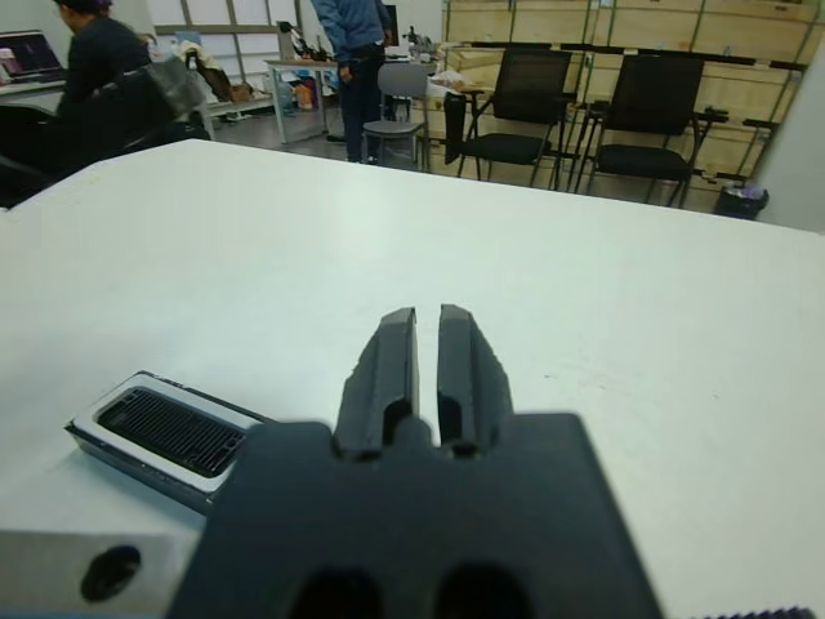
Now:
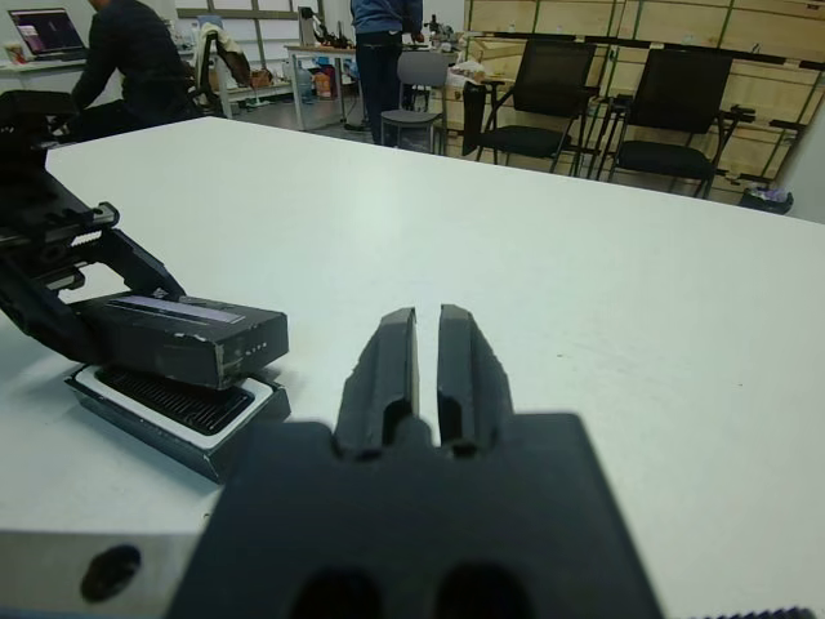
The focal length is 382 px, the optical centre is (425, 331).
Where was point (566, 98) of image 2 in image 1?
[545, 105]
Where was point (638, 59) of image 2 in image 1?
[613, 65]
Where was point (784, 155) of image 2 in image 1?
[758, 153]
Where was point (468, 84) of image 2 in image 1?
[448, 94]
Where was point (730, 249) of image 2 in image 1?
[704, 259]
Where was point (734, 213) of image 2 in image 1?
[709, 222]
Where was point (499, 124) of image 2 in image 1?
[480, 132]
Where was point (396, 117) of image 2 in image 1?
[378, 129]
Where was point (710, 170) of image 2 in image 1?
[687, 171]
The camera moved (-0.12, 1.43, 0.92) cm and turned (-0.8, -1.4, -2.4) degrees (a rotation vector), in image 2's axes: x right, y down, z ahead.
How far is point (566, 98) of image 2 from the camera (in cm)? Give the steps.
In image 1: (545, 105)
Lens distortion: small
Corrected for the turn = (545, 105) rotated by (0.8, 1.4, 2.4) degrees = (566, 101)
Shift in y = 101 - 98 = 3 px, too small to triangulate
Estimated depth ≈ 220.3 cm
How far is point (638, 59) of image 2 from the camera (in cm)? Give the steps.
In image 1: (613, 65)
Lens distortion: small
Corrected for the turn = (613, 65) rotated by (0.8, 1.4, 2.4) degrees = (638, 62)
Shift in y = 62 - 59 = 3 px, too small to triangulate
Estimated depth ≈ 215.5 cm
